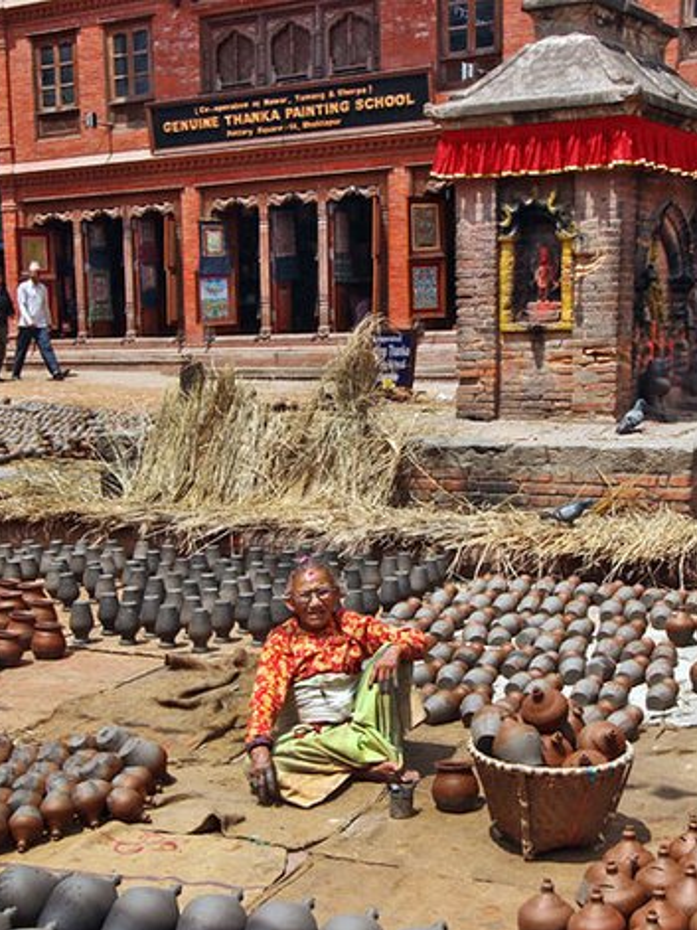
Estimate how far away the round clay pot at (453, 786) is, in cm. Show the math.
Endpoints: (455, 758), (455, 814)
Real size: about 21.8 cm
Size in pixels = 814 - 758 = 56 px
Focal length: about 1270 px
Depth = focal length * real size / size in pixels = 1270 * 21.8 / 56 = 494.4 cm
